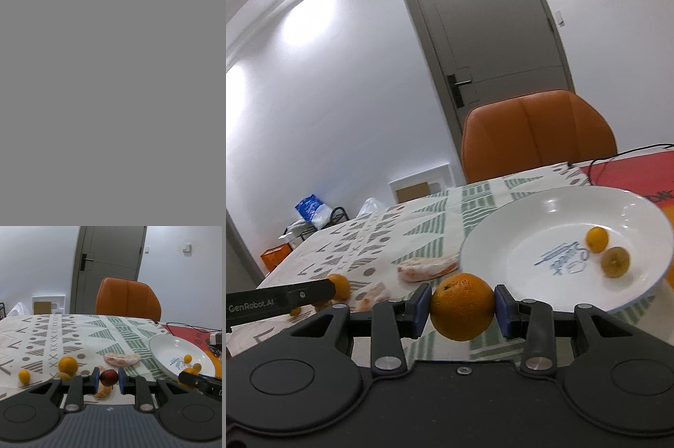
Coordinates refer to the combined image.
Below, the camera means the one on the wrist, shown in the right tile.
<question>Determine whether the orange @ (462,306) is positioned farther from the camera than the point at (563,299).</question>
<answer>nope</answer>
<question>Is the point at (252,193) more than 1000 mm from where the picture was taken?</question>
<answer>yep</answer>
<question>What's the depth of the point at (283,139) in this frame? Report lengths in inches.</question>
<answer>roughly 69.6 in</answer>
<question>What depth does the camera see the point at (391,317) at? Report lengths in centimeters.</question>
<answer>roughly 8.2 cm</answer>
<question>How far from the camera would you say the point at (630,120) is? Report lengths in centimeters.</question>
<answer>roughly 89.7 cm</answer>
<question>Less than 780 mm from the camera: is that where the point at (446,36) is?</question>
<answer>nope</answer>
